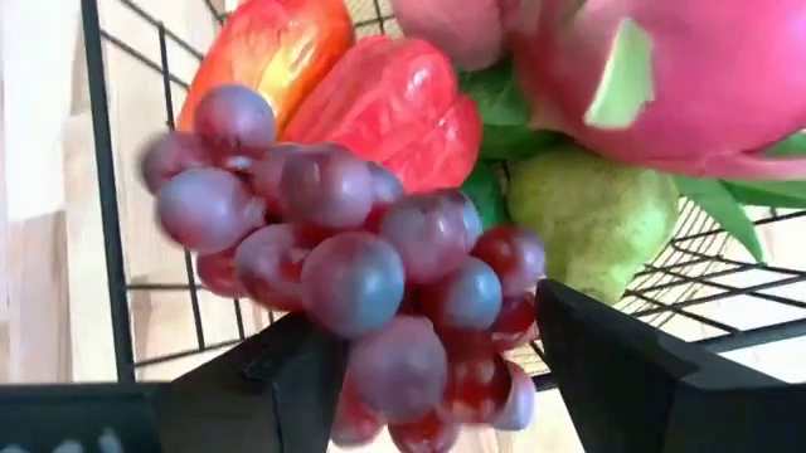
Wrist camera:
[request] How far are the tips of the gripper jaws from the red grapes near (365, 296)?
[reply] I estimate 40 millimeters.
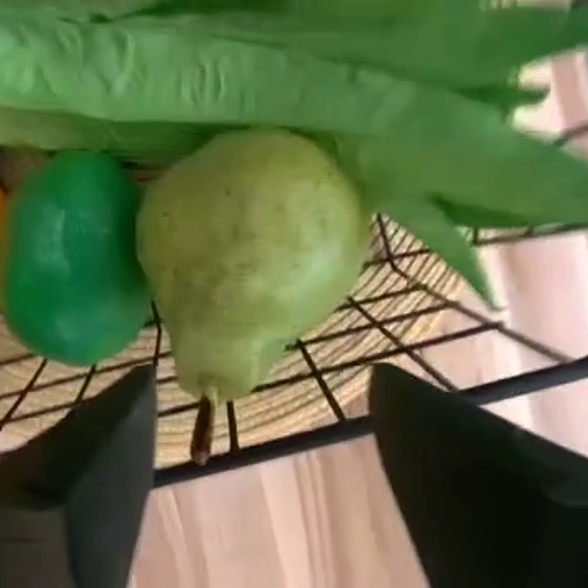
[request] How far are the tips of the gripper jaws from the round green fruit near (69, 253)?
[reply] I estimate 96 millimeters.
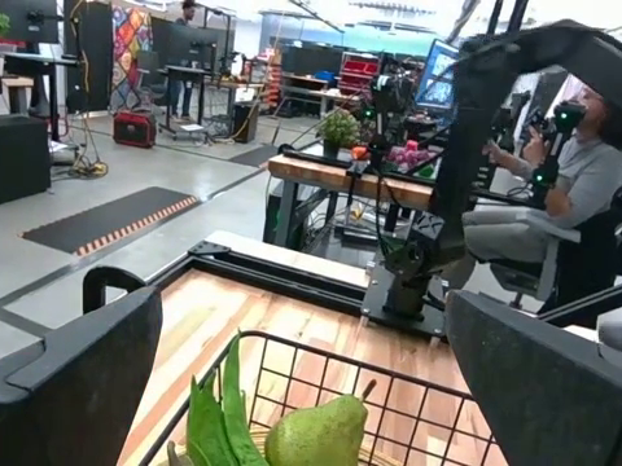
[request] How far are the tips of the gripper jaws from the pale green pear near (318, 431)?
[reply] I estimate 264 millimeters.
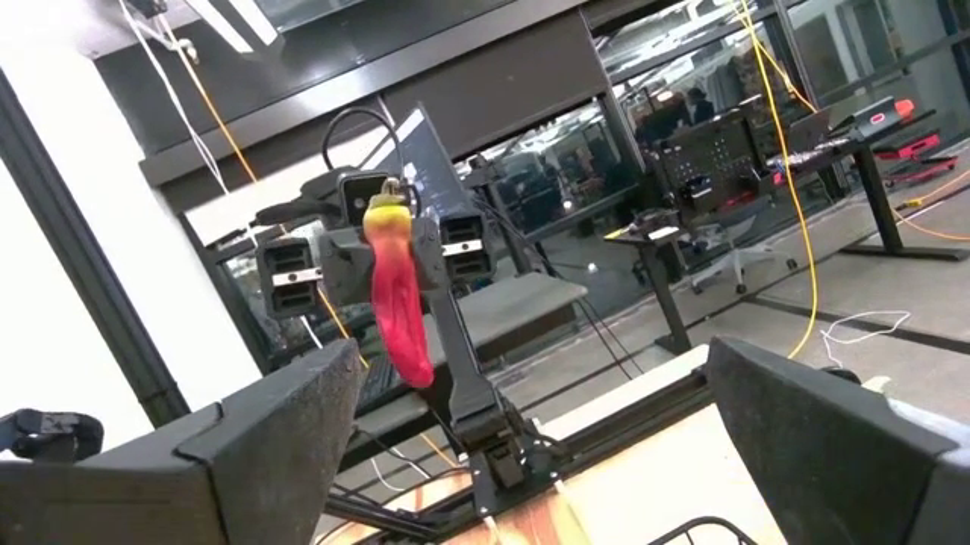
[request] How far are the tips of the gripper jaws from the chili near (400, 305)?
[reply] I estimate 232 millimeters.
